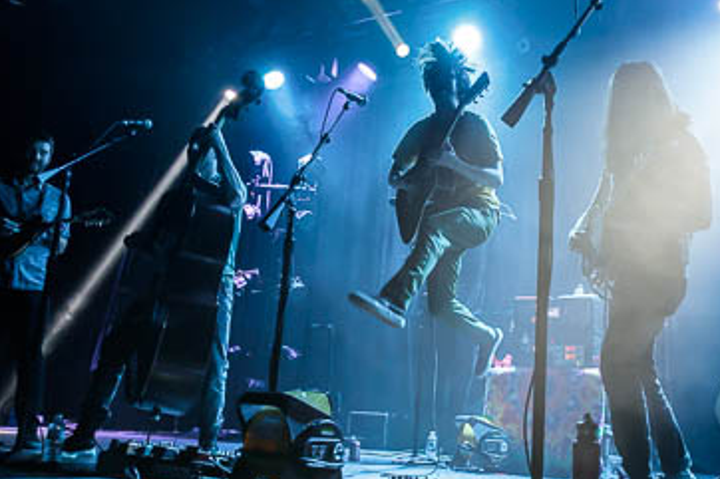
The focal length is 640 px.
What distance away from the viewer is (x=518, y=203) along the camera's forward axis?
29.6 feet

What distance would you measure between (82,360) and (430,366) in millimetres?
4650

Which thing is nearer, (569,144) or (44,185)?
(44,185)

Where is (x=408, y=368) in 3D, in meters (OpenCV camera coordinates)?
(0.70, 1.79, 8.92)

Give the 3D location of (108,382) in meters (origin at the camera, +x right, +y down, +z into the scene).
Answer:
(-1.61, 0.93, 4.46)

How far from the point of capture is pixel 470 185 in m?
4.25

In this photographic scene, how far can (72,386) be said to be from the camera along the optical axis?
9042 millimetres

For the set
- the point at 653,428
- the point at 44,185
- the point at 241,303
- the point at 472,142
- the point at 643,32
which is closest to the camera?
the point at 653,428

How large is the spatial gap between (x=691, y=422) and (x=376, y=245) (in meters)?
5.16

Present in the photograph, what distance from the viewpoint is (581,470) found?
8.70 feet

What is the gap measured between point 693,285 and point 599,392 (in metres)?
2.73

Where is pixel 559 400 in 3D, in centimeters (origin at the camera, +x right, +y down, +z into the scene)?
(176, 142, 549)

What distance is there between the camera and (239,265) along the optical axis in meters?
10.2

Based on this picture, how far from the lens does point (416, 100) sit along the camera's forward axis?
1024 centimetres

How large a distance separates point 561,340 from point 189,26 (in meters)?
6.85

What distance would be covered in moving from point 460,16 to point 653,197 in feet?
20.8

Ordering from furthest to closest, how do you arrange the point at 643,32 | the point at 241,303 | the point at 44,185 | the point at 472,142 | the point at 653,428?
the point at 241,303, the point at 643,32, the point at 44,185, the point at 472,142, the point at 653,428

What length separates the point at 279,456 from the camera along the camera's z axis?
322cm

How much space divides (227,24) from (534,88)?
823 cm

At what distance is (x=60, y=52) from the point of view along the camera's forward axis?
9.14 m

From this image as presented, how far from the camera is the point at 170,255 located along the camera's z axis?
4.41m

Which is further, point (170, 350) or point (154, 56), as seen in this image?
point (154, 56)

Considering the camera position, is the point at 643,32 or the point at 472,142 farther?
the point at 643,32
